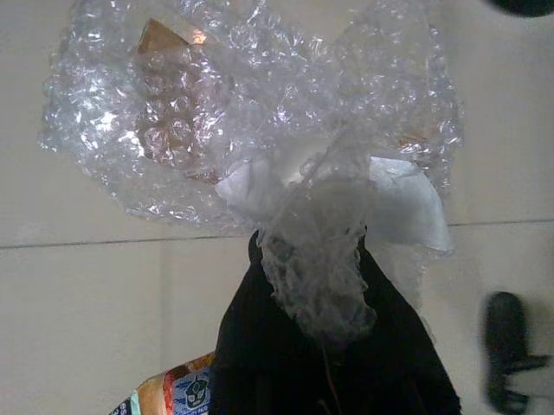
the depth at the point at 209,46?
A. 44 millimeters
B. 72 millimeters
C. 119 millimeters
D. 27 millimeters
C

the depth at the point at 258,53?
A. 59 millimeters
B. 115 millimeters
B

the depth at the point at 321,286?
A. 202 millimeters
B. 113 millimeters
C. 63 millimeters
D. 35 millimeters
C

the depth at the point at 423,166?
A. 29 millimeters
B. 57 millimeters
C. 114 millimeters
C

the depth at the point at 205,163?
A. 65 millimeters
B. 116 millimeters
B

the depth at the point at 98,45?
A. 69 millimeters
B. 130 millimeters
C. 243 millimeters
B

